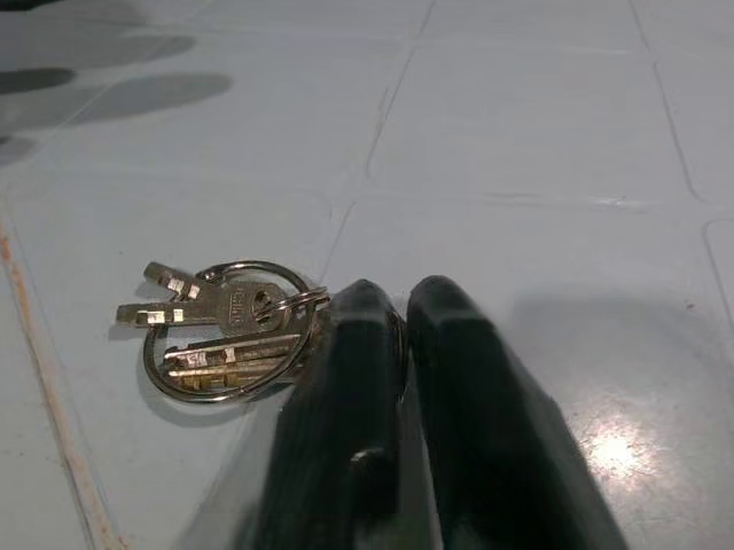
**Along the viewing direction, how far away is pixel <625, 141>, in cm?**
16.1 cm

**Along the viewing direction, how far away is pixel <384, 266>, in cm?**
12.3 cm

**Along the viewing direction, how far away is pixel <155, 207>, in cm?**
13.7 cm

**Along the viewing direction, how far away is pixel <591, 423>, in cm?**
10.3 cm

